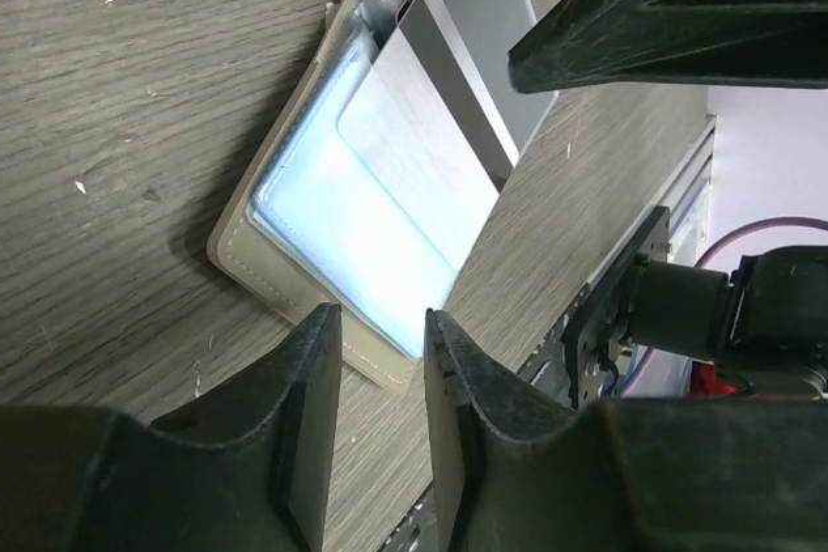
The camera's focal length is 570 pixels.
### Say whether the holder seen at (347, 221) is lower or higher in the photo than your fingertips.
higher

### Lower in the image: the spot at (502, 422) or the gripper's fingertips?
the spot at (502, 422)

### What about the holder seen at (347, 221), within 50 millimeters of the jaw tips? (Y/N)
Y

